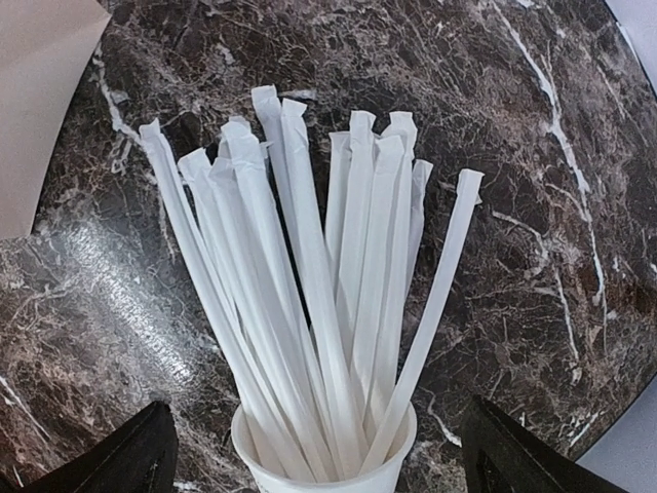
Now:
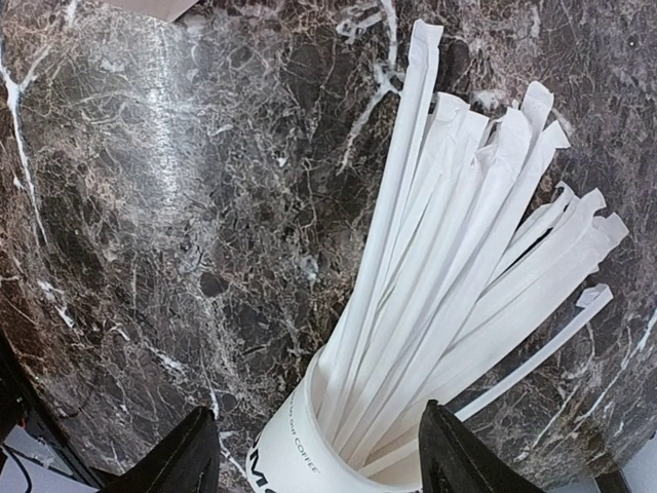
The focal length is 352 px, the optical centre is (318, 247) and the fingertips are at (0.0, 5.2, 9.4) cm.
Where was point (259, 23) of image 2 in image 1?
[72, 201]
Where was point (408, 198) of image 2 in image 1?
[205, 241]
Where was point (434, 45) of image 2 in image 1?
[159, 133]
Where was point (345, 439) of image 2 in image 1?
[316, 463]
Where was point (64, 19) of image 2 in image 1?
out of view
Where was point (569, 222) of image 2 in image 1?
[358, 153]
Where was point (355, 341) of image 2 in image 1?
[248, 371]
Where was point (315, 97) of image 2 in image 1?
[127, 223]
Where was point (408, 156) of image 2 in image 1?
[186, 215]
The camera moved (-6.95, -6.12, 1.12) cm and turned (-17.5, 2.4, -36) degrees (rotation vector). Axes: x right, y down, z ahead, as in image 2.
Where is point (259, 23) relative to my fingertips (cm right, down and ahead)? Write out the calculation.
In image 1: (72, 201)
Lens distortion: too large to triangulate
Depth by eye ≈ 13.1 cm
Right of the camera ≈ -2.6 cm
Down from the camera ≈ -9.8 cm
From the fingertips = (right, down, depth) − fingertips = (-2.6, -9.8, 13.1) − (0.0, 5.2, 9.4) = (-2.6, -15.0, 3.7) cm
Between the fingers? no
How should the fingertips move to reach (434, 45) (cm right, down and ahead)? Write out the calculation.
In image 1: (159, 133)
Lens distortion: too large to triangulate
Depth by eye ≈ 11.7 cm
Right of the camera ≈ 4.5 cm
Down from the camera ≈ -7.9 cm
From the fingertips = (right, down, depth) − fingertips = (4.5, -7.9, 11.7) − (0.0, 5.2, 9.4) = (4.5, -13.1, 2.3) cm
Between the fingers? no
